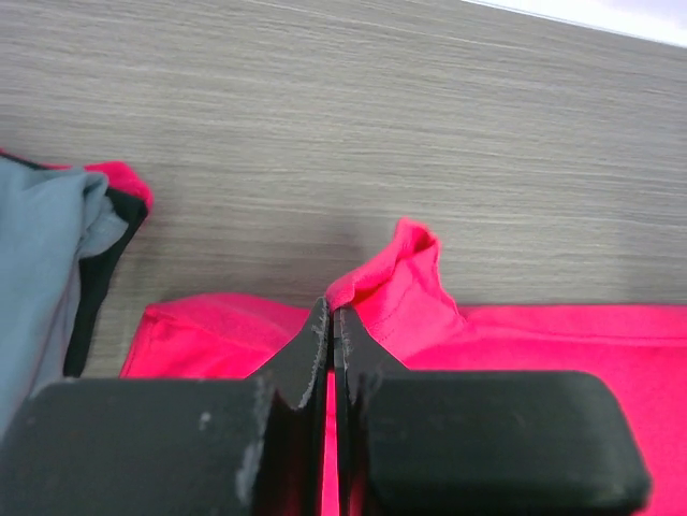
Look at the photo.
From this vantage point, how far off is the surface at (654, 328)?
Options: 358 mm | 199 mm | 110 mm
358 mm
From this vantage point, how far off is the surface at (541, 238)?
Options: 368 mm | 778 mm
368 mm
From this vantage point, how far off is the surface at (520, 251)?
Options: 741 mm | 361 mm
361 mm
From this vantage point, how far off is the surface at (189, 290)?
Options: 291 mm | 140 mm | 606 mm | 67 mm
291 mm
